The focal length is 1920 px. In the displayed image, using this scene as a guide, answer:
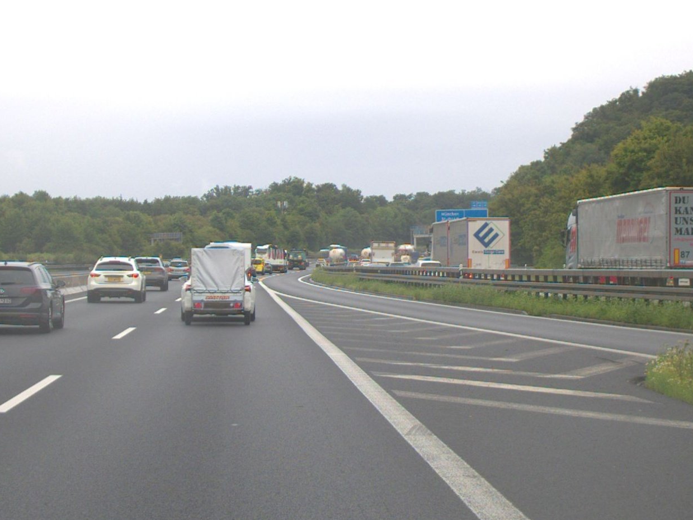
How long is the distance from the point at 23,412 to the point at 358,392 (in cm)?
454

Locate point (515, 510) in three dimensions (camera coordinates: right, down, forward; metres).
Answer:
(1.04, 1.52, 11.75)

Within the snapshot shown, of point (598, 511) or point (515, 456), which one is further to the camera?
point (515, 456)

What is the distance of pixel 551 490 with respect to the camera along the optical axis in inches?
507

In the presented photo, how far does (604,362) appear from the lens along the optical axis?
28.0 meters

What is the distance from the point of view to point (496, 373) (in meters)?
25.7

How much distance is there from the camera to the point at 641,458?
15.1m

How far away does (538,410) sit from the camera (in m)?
19.6

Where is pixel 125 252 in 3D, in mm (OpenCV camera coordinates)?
(-7739, -272, 66793)

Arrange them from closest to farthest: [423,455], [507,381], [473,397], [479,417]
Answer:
[423,455] < [479,417] < [473,397] < [507,381]

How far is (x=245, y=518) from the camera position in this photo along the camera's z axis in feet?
36.5

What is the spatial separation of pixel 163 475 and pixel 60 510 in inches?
72.0

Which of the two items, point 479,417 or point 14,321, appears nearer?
point 479,417

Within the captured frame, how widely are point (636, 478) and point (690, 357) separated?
12.0m

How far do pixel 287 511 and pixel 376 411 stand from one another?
25.5 feet

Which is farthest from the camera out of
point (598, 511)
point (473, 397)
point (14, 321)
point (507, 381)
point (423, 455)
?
point (14, 321)

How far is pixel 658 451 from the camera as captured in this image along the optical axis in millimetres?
15463

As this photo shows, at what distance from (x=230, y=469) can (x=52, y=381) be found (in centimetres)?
974

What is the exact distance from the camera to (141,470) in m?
13.4

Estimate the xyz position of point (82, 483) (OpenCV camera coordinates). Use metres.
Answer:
(-1.76, 1.47, 12.69)

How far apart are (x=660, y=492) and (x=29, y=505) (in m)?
4.13

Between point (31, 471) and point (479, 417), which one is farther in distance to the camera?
point (479, 417)

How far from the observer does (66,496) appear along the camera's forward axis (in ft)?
39.7
